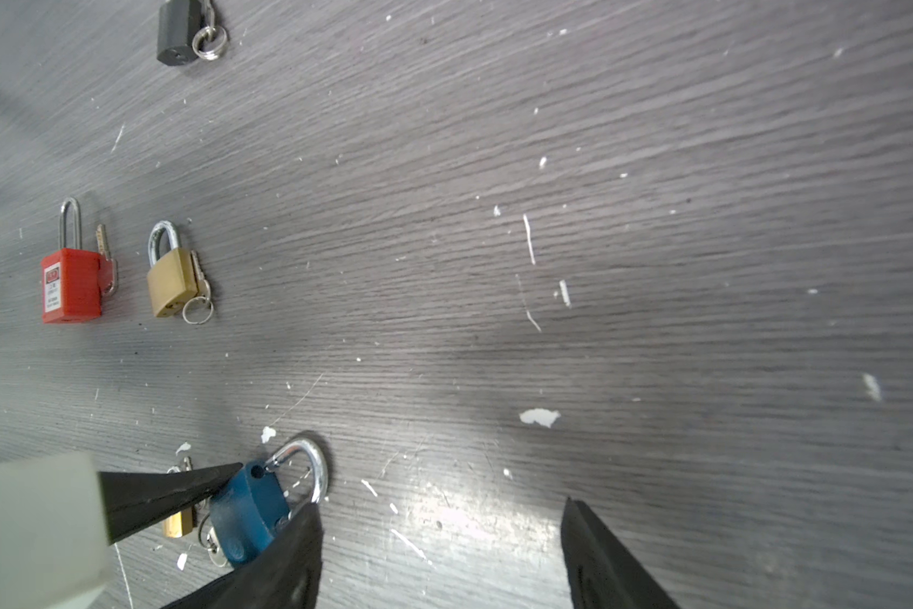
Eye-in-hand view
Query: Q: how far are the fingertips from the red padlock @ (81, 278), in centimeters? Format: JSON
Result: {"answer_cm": 31.3}
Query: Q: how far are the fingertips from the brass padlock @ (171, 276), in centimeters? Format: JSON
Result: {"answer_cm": 20.4}
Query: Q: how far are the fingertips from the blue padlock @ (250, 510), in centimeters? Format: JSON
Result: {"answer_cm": 11.8}
